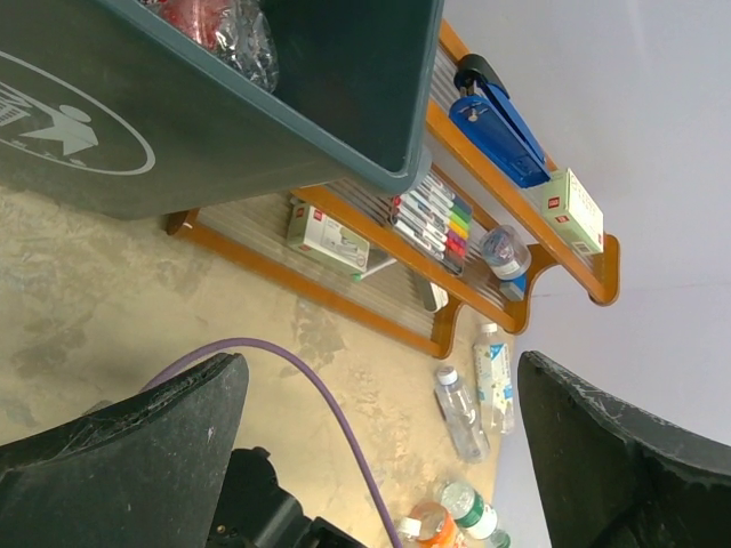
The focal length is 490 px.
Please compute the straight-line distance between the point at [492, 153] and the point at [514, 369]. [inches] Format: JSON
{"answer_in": 27}

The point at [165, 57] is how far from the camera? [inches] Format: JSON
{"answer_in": 8}

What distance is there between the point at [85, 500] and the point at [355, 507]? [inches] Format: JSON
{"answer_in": 27}

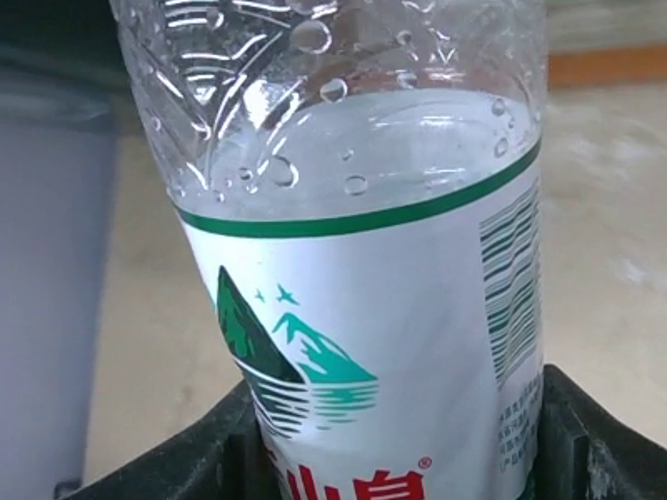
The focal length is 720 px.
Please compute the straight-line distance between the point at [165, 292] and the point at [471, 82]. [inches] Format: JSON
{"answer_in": 29}

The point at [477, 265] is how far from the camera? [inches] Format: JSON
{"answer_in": 3}

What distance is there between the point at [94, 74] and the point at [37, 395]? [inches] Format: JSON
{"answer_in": 19}

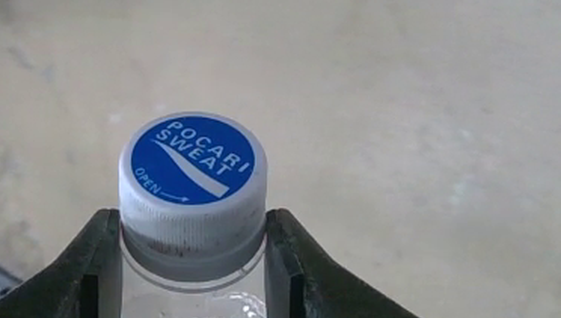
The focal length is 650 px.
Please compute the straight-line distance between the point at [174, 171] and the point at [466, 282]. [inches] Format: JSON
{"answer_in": 10}

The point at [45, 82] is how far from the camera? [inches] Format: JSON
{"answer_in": 20}

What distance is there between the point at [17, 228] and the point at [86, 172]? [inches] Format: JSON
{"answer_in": 7}

